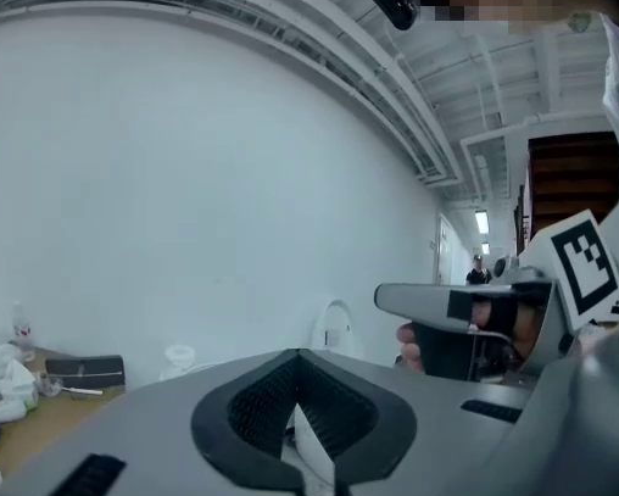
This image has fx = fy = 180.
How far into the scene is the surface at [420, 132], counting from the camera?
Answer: 1397 millimeters
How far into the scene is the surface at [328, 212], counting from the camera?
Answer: 1124 millimeters
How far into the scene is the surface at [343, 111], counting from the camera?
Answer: 1284 millimeters
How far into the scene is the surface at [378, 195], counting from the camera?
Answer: 1474 millimeters
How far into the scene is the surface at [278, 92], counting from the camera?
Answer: 945 millimeters
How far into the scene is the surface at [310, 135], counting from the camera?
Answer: 1071 millimeters
